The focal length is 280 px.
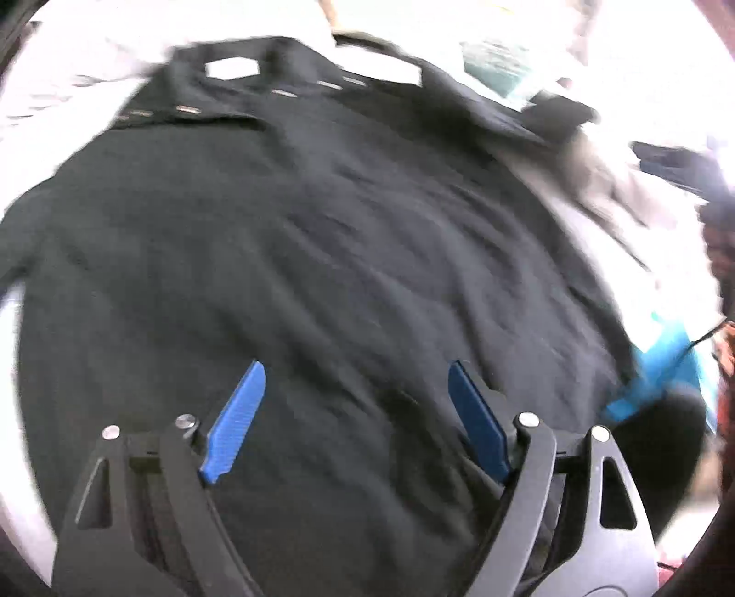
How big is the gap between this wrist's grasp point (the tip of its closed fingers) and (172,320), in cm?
13.0

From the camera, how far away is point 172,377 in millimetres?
145

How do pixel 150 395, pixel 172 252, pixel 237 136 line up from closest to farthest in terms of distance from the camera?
pixel 150 395 < pixel 172 252 < pixel 237 136

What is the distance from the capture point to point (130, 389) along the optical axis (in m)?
0.135

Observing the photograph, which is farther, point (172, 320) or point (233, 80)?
point (233, 80)

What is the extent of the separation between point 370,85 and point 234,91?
0.230 meters

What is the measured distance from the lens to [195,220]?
0.687 ft

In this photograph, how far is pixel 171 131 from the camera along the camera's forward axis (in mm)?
256

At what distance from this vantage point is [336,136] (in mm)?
300

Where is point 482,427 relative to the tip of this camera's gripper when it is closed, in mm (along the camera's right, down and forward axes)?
(44, 13, -45)

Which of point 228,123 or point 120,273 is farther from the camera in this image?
point 228,123

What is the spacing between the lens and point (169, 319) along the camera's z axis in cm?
16.0

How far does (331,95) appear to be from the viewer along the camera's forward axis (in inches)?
13.91

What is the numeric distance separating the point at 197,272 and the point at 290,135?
200mm

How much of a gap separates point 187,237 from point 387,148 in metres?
0.250

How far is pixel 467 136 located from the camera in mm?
358

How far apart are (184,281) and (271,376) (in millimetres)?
96

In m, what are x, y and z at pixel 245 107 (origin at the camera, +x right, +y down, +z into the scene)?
(-0.152, -0.252, 0.296)

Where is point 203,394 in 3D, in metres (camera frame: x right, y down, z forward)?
(-0.095, 0.061, 0.146)

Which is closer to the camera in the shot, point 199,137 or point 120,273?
point 120,273

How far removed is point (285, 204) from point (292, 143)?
9.9cm

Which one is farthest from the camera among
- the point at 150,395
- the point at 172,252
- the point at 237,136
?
the point at 237,136

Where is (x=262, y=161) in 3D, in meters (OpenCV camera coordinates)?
(-0.099, -0.137, 0.256)

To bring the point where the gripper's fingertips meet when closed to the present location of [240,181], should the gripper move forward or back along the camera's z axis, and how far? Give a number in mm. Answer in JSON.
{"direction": "forward", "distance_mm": 110}

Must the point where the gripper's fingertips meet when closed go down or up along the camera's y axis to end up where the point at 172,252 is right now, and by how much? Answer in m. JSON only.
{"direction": "up", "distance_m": 0.069}

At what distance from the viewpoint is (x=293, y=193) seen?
0.246 m
